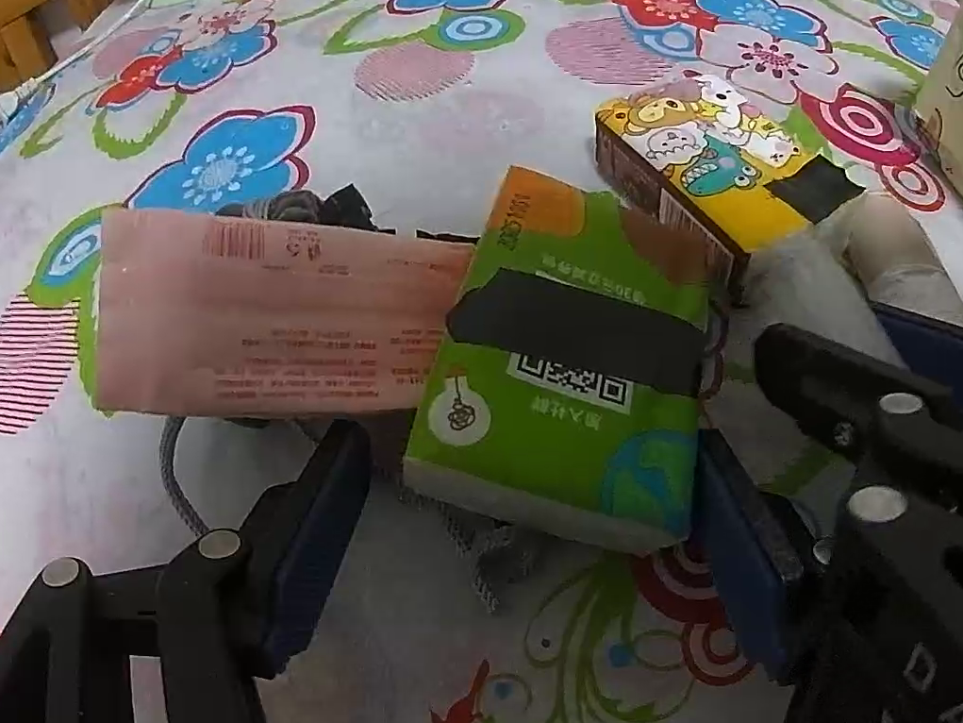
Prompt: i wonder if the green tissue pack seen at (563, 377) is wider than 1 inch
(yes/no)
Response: Yes

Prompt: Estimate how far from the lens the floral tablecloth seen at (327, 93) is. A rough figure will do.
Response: I'd estimate 9 inches.

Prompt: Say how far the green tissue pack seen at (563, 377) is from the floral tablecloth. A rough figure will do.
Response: Close to 7 inches.

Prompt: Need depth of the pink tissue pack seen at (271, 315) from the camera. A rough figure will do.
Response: 4 inches, roughly.

